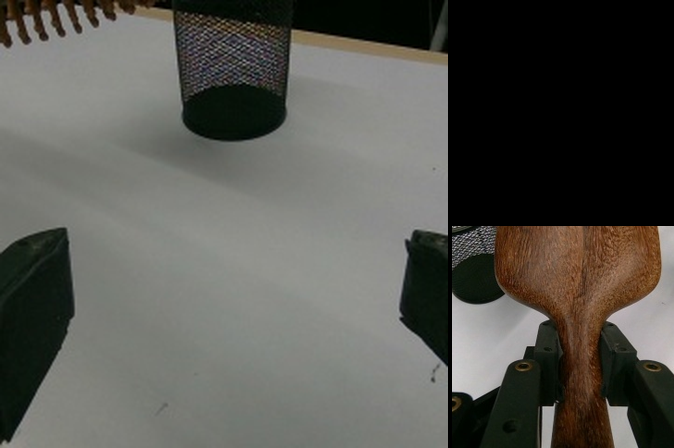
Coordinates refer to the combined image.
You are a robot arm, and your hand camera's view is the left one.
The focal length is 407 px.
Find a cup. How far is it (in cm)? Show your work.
Pixel: (232, 64)
Edges: (179, 70), (288, 70)
Apparent span = 288 - 179 = 109 px
Actual span ≈ 7.6 cm
Distance from the camera = focal length · actual span / apparent span = 407 · 7.6 / 109 = 28.4 cm
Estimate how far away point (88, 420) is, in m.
0.158
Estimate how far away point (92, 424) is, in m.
0.157
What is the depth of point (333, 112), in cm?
31.9
